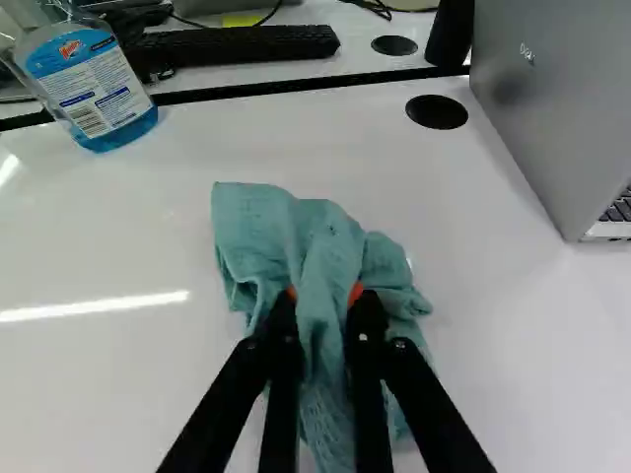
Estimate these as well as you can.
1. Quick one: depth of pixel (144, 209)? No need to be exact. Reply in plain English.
From where the picture was taken, pixel (144, 209) is about 257 millimeters away.
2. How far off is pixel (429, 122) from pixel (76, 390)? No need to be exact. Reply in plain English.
The real-world distance between pixel (76, 390) and pixel (429, 122) is approximately 465 millimeters.
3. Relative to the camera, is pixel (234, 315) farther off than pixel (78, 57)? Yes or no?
no
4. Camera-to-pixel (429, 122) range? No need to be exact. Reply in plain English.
In this image, the depth of pixel (429, 122) is roughly 331 millimeters.
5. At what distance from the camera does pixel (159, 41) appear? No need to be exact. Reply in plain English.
Pixel (159, 41) lies at roughly 394 millimeters from the camera.
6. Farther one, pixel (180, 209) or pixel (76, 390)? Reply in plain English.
Seen from the camera, of pixel (180, 209) and pixel (76, 390) the further one is pixel (180, 209).
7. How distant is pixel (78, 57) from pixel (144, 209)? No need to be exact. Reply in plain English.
The actual distance between pixel (144, 209) and pixel (78, 57) is close to 171 millimeters.
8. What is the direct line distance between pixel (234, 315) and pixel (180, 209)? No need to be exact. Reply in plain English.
Taking depth into account, pixel (234, 315) and pixel (180, 209) are 141 millimeters apart.
